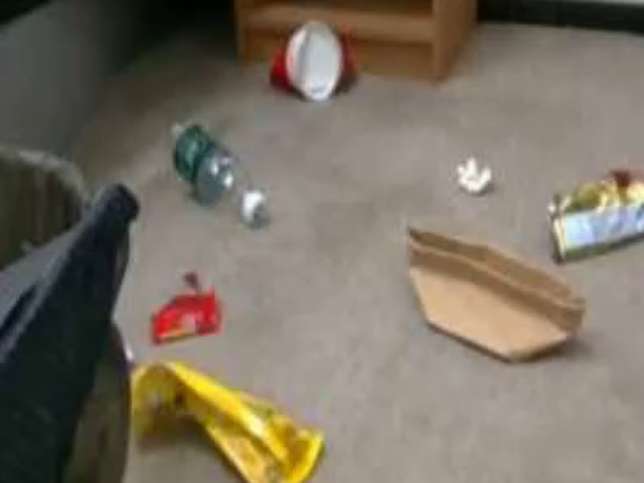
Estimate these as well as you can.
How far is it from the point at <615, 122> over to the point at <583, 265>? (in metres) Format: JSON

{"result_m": 0.36}

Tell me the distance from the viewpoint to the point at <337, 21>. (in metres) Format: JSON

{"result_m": 1.41}

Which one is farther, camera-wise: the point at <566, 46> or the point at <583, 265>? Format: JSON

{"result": "point at <566, 46>"}

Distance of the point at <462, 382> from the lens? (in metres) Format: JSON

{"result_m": 0.76}

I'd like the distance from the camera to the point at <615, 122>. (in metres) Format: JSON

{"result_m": 1.18}

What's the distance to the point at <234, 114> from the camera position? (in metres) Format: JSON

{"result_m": 1.29}

